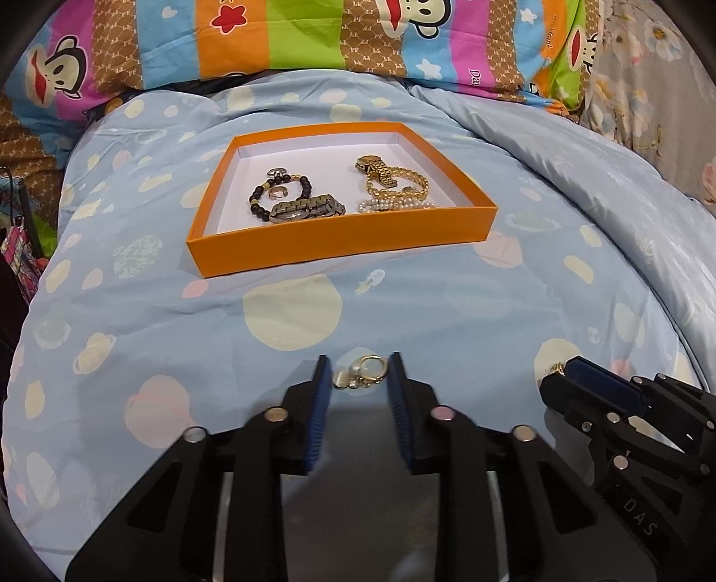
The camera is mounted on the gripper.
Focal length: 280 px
**Depth to point (x=174, y=284), please.
1) 8.6 centimetres
2) 15.6 centimetres**
2) 15.6 centimetres

**How long would a straight line from point (x=315, y=524) to point (x=353, y=486) be?
1) 1.3 centimetres
2) 0.7 centimetres
3) 2.3 centimetres
4) 0.4 centimetres**
3) 2.3 centimetres

**How far is point (x=530, y=306) from where the picture was taken?
1) 15.2 centimetres
2) 29.0 centimetres
3) 8.0 centimetres
4) 4.2 centimetres**
1) 15.2 centimetres

**Depth to point (x=353, y=486), please.
1) 9.1 centimetres
2) 4.4 centimetres
3) 19.0 centimetres**
1) 9.1 centimetres

**camera to point (x=199, y=93) distance pls
1) 26.9 centimetres
2) 18.6 centimetres
3) 56.3 centimetres
4) 38.9 centimetres**
4) 38.9 centimetres

**Need to know if point (x=315, y=524) is further from the camera than point (x=364, y=316).
1) Yes
2) No**
2) No

**Kindly provide the distance between point (x=199, y=93) and point (x=364, y=316).
1) 58.7 centimetres
2) 105.7 centimetres
3) 32.6 centimetres**
1) 58.7 centimetres

**Estimate the camera's range to point (x=400, y=498).
1) 1.9 centimetres
2) 8.8 centimetres
3) 4.1 centimetres**
2) 8.8 centimetres

